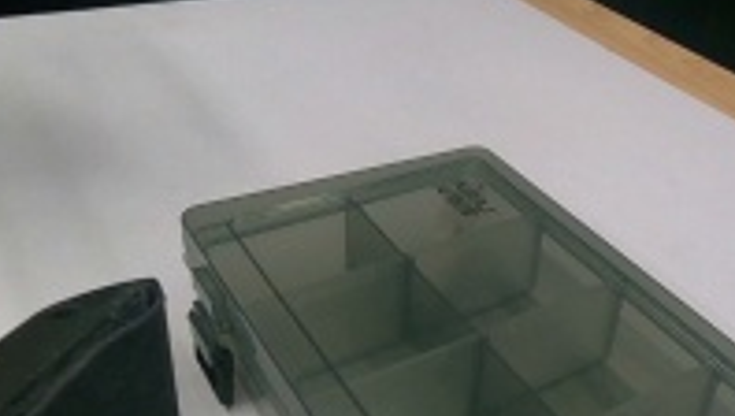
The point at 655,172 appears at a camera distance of 430 mm.
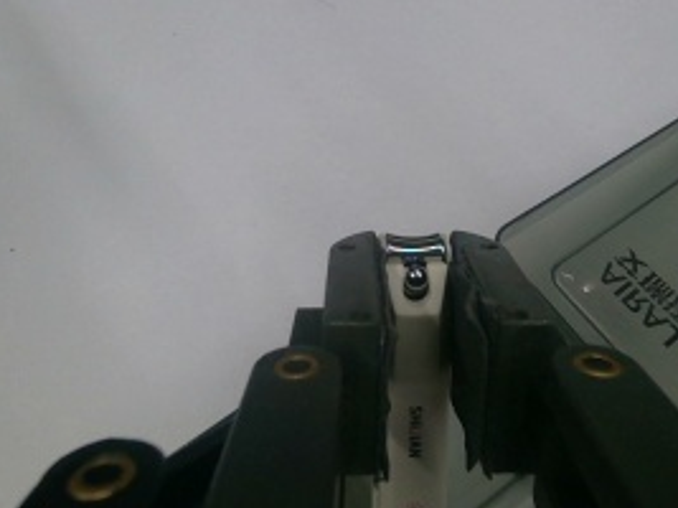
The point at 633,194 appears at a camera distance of 163 mm.
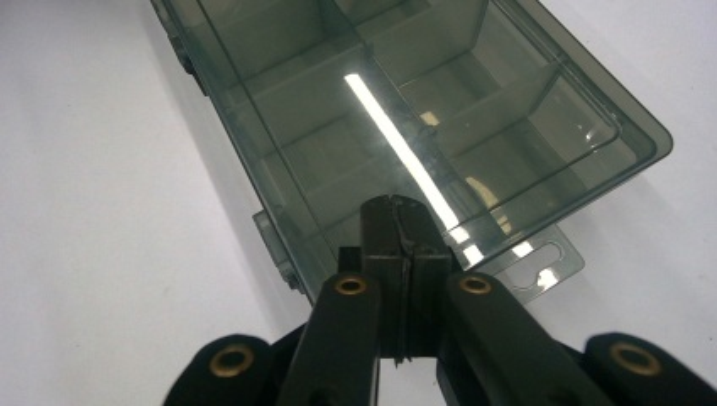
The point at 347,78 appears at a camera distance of 162 mm.
